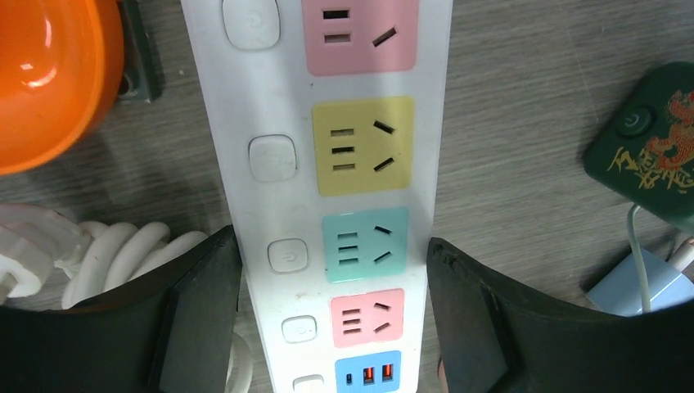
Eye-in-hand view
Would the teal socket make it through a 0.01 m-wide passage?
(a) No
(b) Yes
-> (a) No
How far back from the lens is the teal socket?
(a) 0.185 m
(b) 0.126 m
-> (b) 0.126 m
